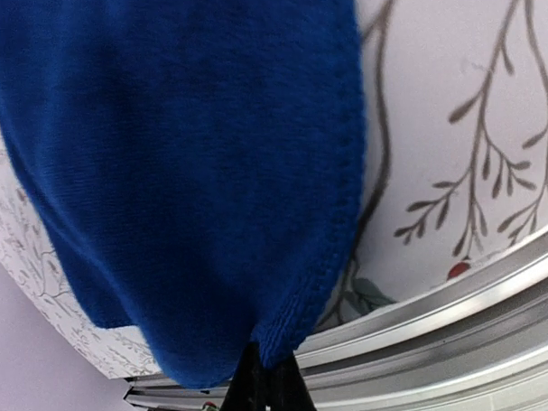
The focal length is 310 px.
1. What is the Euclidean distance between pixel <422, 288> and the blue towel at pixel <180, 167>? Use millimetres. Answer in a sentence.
Measured point to point, pixel <422, 288> and the blue towel at pixel <180, 167> are 69 mm apart.
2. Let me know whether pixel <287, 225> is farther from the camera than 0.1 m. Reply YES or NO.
NO
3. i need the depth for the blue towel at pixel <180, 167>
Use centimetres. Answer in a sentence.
In this image, the depth of the blue towel at pixel <180, 167> is roughly 7.3 cm.
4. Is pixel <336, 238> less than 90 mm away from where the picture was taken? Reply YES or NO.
YES
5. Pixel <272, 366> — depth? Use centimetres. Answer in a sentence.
The range from the camera to pixel <272, 366> is 7.8 cm.
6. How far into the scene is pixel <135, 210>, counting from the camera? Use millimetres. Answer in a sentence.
Pixel <135, 210> lies at roughly 76 mm from the camera.
